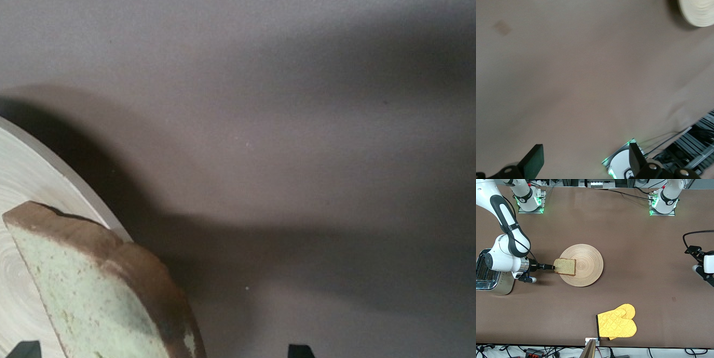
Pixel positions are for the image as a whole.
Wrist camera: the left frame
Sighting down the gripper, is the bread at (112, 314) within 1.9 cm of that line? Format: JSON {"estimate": false}
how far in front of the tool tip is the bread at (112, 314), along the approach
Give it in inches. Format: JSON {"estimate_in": 1.6}
